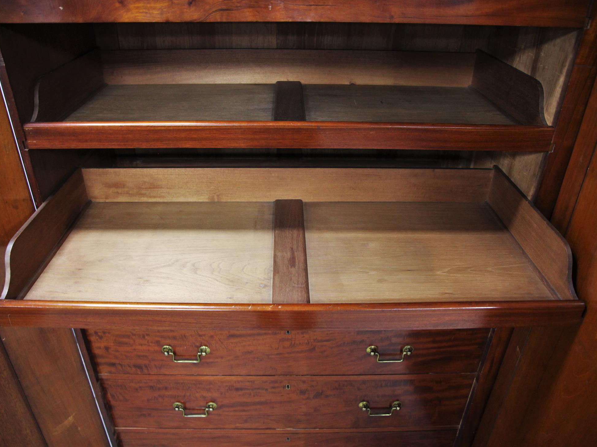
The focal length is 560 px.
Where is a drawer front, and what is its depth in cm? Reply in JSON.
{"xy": [286, 351], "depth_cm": 115.4}
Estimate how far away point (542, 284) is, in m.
1.069
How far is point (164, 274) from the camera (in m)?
1.082
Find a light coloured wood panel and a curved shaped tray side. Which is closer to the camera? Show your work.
Light coloured wood panel: at (286, 184), depth ~ 128.5 cm
Curved shaped tray side: at (534, 234), depth ~ 112.1 cm
Comparison: 112.1 < 128.5
Answer: curved shaped tray side
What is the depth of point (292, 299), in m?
0.993
